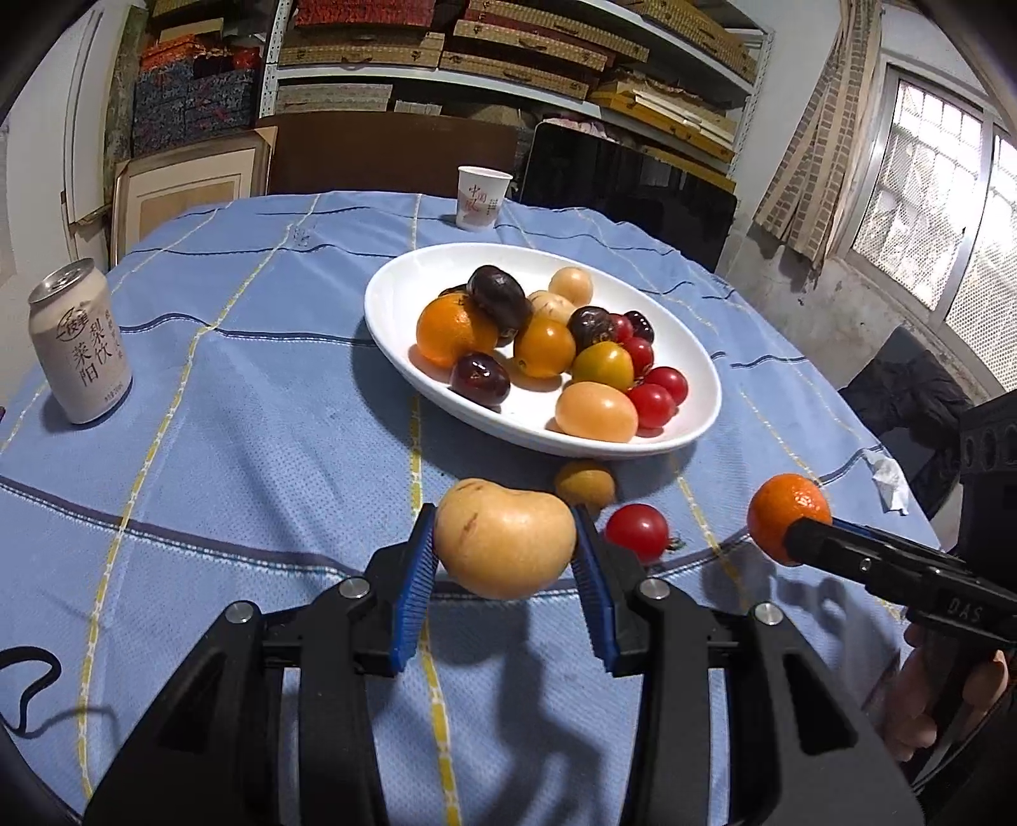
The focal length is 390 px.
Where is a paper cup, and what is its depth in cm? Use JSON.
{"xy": [482, 197], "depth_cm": 44.2}
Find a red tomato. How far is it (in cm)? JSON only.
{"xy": [637, 531], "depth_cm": 15.8}
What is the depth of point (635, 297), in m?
0.34
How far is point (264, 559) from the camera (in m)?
0.13
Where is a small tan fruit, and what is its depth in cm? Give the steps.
Location: (585, 485)
Edge pixels: (557, 473), (616, 497)
Apparent size = √((616 - 557)² + (497 - 473)²) = 64 px
True size ≈ 3.1 cm
Depth = focal length · true size / apparent size = 390 · 3.1 / 64 = 18.9 cm
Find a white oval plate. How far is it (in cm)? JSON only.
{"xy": [395, 305], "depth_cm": 24.8}
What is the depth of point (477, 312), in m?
0.21
